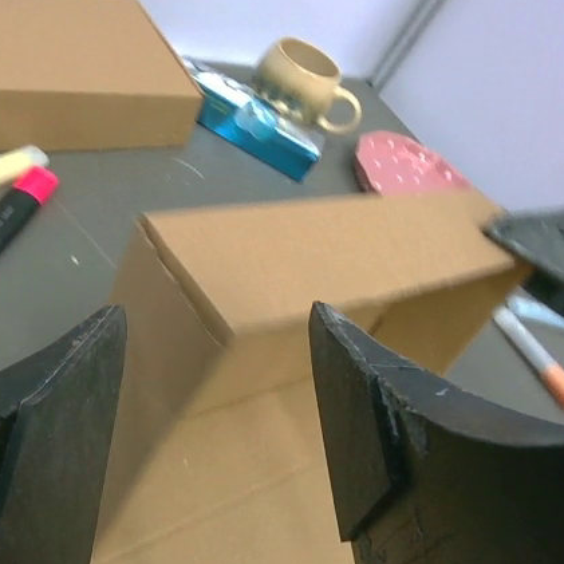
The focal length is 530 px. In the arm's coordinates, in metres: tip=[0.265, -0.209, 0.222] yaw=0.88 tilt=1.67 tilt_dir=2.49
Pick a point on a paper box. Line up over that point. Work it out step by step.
Paper box: at (12, 62)
Spot straight below the gripper: (76, 536)
Gap right in the image: about -0.134 m
Gap up in the image: about 0.327 m
Image right, in the arm's axes = (cos(yaw), sin(yaw)) = (cos(0.88), sin(0.88)) = (0.637, 0.771)
Image up, in the arm's axes = (-sin(yaw), cos(yaw)) = (-0.771, 0.637)
Move = gap right * image right + gap up * image up = -0.134 * (0.637, 0.771) + 0.327 * (-0.771, 0.637) = (-0.337, 0.105) m
Goal = tip + move = (0.265, -0.209) + (-0.337, 0.105) = (-0.072, -0.104) m
Distance to move = sqrt((-0.337)^2 + 0.105^2) = 0.353 m
Already lined up (within 0.02 m)? 0.353 >= 0.02, so no
